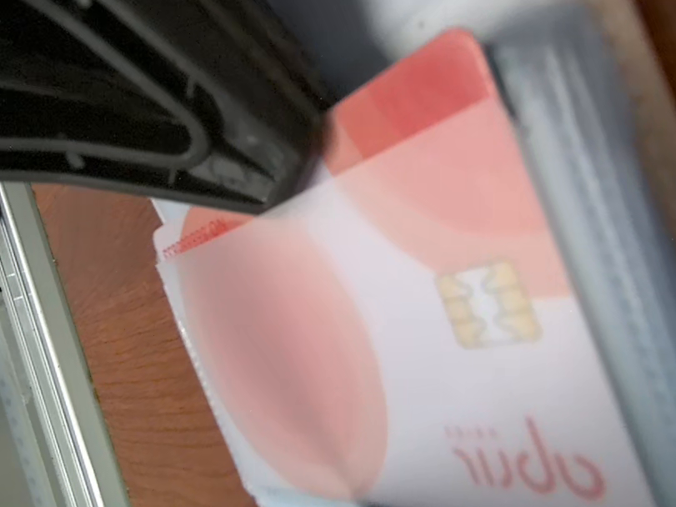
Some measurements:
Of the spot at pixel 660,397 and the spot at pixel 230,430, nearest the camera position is the spot at pixel 660,397.
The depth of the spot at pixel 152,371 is 17.3 cm.
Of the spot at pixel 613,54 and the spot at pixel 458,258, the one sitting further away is the spot at pixel 458,258.
